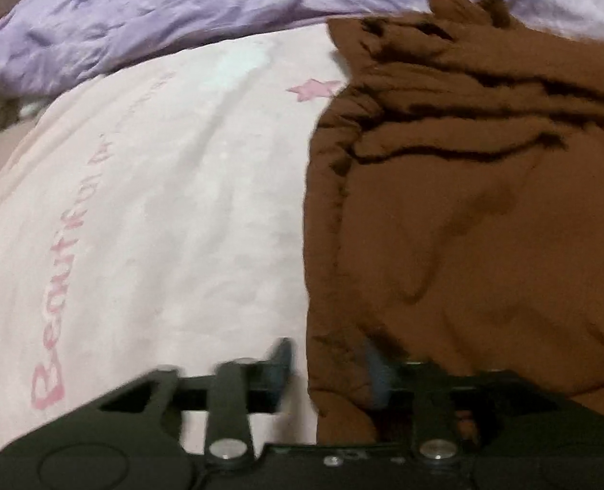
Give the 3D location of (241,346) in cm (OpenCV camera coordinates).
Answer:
(-3.3, 5.3, 18.5)

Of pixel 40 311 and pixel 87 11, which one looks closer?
pixel 40 311

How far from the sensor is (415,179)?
218mm

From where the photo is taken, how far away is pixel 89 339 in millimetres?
198

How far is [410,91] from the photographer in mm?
264

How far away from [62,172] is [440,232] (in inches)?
15.29

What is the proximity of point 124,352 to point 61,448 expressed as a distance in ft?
0.494

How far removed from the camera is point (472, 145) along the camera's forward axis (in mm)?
230

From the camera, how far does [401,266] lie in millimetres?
180

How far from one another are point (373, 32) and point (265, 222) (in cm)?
24.1

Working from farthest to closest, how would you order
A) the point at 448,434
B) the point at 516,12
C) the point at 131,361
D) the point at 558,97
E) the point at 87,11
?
the point at 87,11 → the point at 516,12 → the point at 558,97 → the point at 131,361 → the point at 448,434

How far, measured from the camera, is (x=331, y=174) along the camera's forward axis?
228 mm

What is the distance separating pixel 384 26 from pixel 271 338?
31.2 centimetres

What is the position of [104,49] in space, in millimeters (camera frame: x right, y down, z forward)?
(-378, -368, 533)

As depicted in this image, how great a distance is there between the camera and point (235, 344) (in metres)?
0.186

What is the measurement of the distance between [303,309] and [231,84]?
1.015 feet

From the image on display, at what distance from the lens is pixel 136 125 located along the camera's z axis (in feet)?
1.213

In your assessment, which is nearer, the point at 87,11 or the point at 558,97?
the point at 558,97

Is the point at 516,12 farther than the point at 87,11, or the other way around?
the point at 87,11

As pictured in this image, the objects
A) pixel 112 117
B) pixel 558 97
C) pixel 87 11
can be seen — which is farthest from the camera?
pixel 87 11

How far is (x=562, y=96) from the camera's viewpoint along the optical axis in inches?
10.28

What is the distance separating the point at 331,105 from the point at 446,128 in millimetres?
90

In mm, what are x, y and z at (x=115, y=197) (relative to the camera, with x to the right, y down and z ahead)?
(-164, -43, 287)
